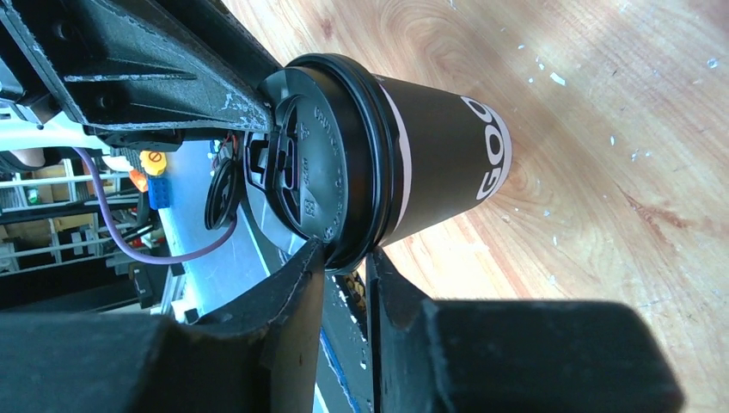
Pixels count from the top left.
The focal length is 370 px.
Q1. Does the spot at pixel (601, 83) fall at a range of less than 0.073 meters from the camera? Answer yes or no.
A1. No

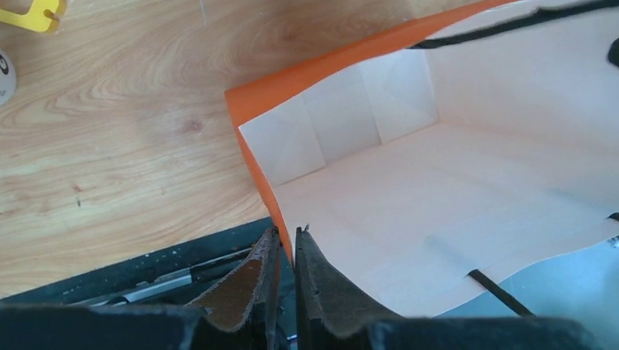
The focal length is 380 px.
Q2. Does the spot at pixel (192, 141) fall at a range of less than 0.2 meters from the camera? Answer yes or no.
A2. No

